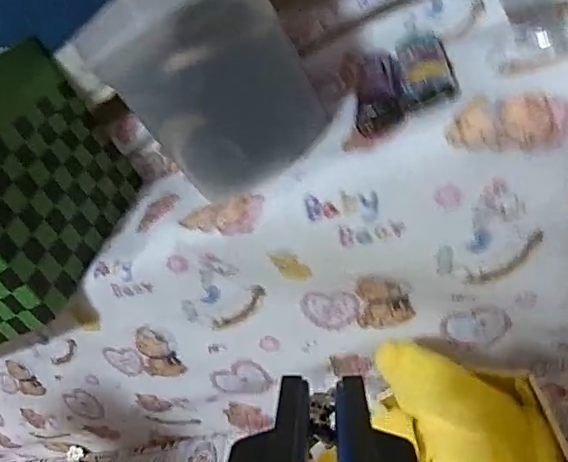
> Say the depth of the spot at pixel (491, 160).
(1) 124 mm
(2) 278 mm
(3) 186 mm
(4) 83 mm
3
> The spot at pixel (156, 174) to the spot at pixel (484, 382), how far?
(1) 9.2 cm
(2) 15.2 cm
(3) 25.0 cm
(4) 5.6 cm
3
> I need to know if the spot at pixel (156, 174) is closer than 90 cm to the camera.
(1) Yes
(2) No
1
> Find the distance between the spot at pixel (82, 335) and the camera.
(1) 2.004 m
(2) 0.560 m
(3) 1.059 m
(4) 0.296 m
4
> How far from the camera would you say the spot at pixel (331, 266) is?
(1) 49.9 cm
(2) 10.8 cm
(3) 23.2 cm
3
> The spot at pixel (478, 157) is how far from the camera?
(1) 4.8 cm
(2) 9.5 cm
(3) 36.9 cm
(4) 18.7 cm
4
